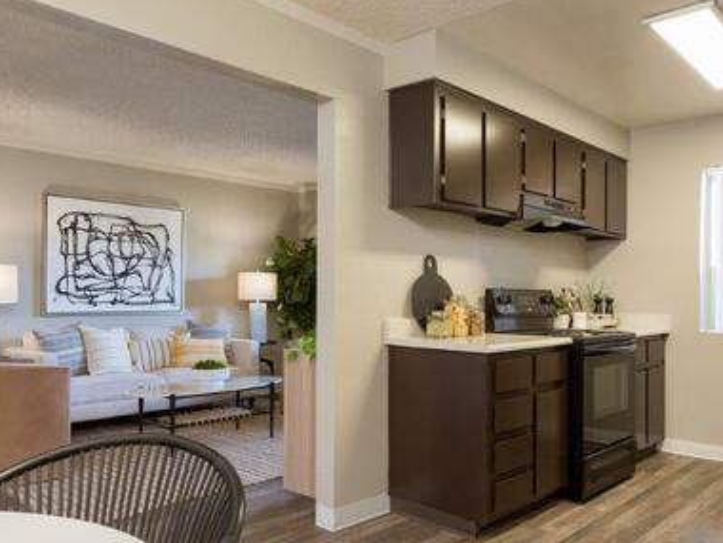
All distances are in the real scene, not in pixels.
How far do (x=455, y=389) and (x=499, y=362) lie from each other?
25cm

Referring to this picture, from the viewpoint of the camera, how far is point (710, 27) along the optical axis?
2981mm

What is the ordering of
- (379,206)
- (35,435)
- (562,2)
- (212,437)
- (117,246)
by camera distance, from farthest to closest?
1. (117,246)
2. (212,437)
3. (35,435)
4. (379,206)
5. (562,2)

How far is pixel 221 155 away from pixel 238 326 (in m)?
2.11

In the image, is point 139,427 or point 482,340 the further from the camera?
point 139,427

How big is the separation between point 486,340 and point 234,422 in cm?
315

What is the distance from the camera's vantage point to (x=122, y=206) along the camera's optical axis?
6.32 metres

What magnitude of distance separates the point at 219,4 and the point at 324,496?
2.32 m

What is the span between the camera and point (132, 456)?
1435 mm

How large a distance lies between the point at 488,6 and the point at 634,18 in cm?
72

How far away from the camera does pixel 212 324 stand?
6985mm

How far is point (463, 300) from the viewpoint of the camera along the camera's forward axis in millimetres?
3636

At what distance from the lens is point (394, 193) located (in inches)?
133

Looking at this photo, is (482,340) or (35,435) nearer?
(482,340)

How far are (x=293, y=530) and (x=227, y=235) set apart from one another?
4.68 metres

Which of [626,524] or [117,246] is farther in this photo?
[117,246]

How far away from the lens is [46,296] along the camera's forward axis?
580 centimetres

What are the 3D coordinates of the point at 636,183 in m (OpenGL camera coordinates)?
(2.18, 0.69, -4.84)

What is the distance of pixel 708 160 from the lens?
4420 millimetres

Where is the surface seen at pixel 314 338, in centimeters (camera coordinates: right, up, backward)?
(-26, -38, -353)

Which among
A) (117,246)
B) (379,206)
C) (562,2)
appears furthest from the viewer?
(117,246)

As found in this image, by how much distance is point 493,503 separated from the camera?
292 cm

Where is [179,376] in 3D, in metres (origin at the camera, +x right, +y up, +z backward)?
(-1.63, -0.96, -5.73)
